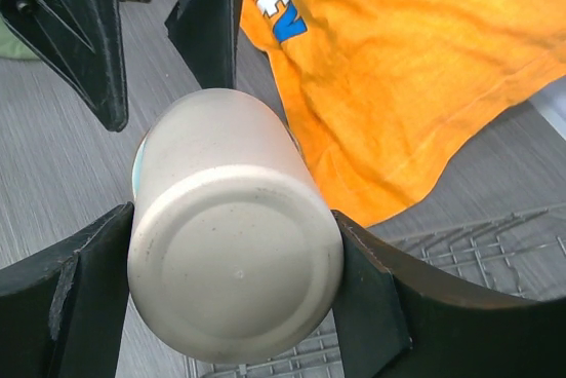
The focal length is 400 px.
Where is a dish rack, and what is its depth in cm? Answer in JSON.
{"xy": [512, 253], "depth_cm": 45.4}
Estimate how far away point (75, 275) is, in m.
0.092
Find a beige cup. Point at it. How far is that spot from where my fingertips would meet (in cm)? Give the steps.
Where the fingertips would meet: at (231, 218), depth ≈ 14.9 cm
Beige cup: at (236, 250), depth ≈ 10.8 cm
Forward = object depth - fingertip depth = 10.8 - 14.9 = -4.1 cm
Right of the fingertips ≈ 0.2 cm
Down from the fingertips ≈ 0.4 cm
Distance = √(forward² + right² + down²) = √((-4.1)² + 0.2² + 0.4²) = 4.1 cm
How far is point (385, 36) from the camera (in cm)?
42.1
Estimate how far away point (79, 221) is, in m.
0.485
